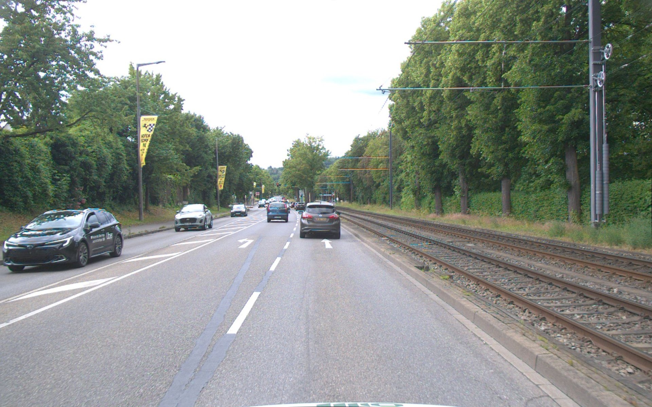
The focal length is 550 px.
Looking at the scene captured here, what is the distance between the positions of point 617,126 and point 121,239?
2058 centimetres

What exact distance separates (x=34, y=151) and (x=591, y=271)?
25693 millimetres

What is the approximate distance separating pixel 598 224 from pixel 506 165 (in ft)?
38.0

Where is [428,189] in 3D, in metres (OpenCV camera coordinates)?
(8.76, -0.93, 49.35)

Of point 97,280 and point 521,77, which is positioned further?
point 521,77

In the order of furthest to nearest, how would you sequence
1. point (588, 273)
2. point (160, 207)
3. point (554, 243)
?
point (160, 207) > point (554, 243) > point (588, 273)

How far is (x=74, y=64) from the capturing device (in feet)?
72.4

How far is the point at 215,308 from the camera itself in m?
7.87

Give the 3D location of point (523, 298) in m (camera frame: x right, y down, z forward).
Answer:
(3.14, 1.54, 8.95)

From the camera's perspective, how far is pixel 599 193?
70.2 feet

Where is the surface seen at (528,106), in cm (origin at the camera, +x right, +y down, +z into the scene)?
(919, -417, 2552)

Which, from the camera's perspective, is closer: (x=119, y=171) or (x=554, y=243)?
(x=554, y=243)

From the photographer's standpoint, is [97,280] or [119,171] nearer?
[97,280]

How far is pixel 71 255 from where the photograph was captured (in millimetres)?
13825

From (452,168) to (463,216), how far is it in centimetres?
345

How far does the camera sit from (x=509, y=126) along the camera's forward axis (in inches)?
1304

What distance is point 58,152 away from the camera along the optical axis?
30989 mm

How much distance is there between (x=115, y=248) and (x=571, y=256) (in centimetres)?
1300

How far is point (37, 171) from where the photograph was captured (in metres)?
27.0

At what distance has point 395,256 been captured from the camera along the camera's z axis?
14497mm

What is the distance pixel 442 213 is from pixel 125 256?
3668 centimetres

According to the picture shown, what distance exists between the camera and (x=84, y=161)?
31516 millimetres

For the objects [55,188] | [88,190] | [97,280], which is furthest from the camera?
[88,190]
